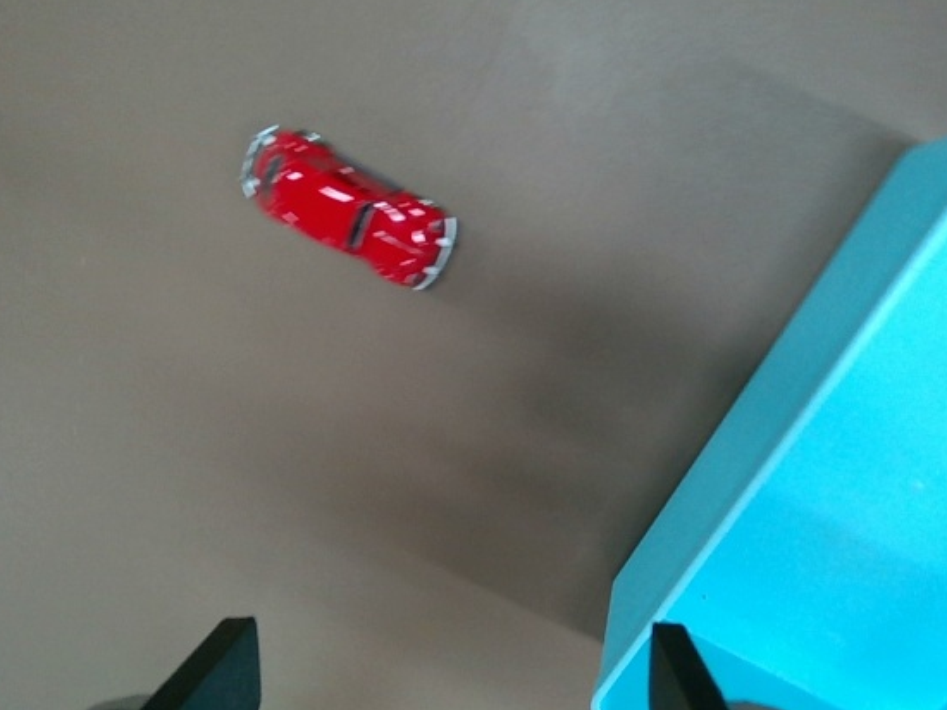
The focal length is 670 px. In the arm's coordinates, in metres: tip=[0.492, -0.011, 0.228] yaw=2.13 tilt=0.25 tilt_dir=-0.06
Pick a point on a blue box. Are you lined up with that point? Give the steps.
Blue box: pixel (847, 552)
Going straight down, the gripper lands at: (539, 373)
Error right in the picture ≈ 0.184 m
Error up in the picture ≈ -0.106 m
Picture right, in the arm's axes = (cos(yaw), sin(yaw)) = (cos(2.13), sin(2.13)) = (-0.531, 0.848)
Picture up, in the arm's axes = (-sin(yaw), cos(yaw)) = (-0.848, -0.531)
Move = error right · picture right + error up · picture up = 0.184 · (-0.531, 0.848) + (-0.106) · (-0.848, -0.531) = (-0.008, 0.212) m
Target = tip + move = (0.492, -0.011) + (-0.008, 0.212) = (0.484, 0.201) m
Distance to move = √((-0.008)² + 0.212²) = 0.212 m
Lined up (within 0.02 m)? 0.212 ≥ 0.02, so no
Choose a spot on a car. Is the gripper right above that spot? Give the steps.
Car: pixel (303, 185)
Going straight down, the gripper lands at: (539, 373)
Error right in the picture ≈ -0.117 m
Error up in the picture ≈ 0.105 m
Picture right, in the arm's axes = (cos(yaw), sin(yaw)) = (cos(2.13), sin(2.13)) = (-0.531, 0.848)
Picture up, in the arm's axes = (-sin(yaw), cos(yaw)) = (-0.848, -0.531)
Move = error right · picture right + error up · picture up = -0.117 · (-0.531, 0.848) + 0.105 · (-0.848, -0.531) = (-0.027, -0.155) m
Target = tip + move = (0.492, -0.011) + (-0.027, -0.155) = (0.465, -0.166) m
Distance to move = √((-0.027)² + (-0.155)²) = 0.157 m
Lined up (within 0.02 m)? 0.157 ≥ 0.02, so no
